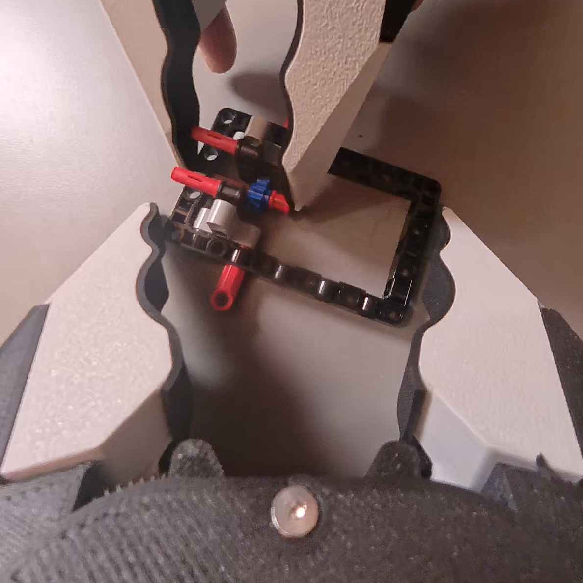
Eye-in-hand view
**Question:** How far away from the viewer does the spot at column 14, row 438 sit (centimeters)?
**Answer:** Around 6.6 centimeters.

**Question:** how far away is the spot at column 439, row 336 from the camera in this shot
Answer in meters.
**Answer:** Around 0.081 meters.

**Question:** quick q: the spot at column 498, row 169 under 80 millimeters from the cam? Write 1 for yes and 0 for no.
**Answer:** 0

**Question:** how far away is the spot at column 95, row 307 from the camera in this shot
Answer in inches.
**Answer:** Around 3.5 inches.

